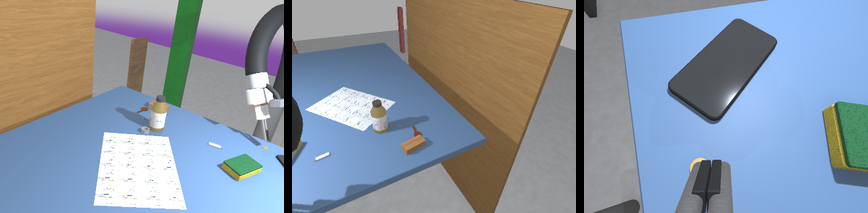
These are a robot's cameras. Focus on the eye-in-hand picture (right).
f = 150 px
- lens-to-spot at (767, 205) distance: 133 mm
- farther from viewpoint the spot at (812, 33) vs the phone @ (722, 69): the spot at (812, 33)
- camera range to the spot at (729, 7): 234 mm
